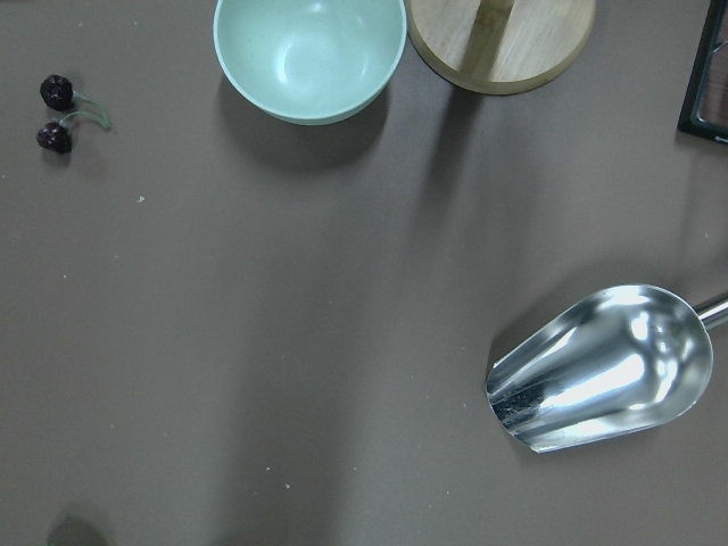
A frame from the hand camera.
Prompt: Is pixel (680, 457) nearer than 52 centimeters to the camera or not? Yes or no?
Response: Yes

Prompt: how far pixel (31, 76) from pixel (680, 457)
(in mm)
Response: 585 millimeters

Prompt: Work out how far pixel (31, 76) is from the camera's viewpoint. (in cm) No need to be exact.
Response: 43 centimeters

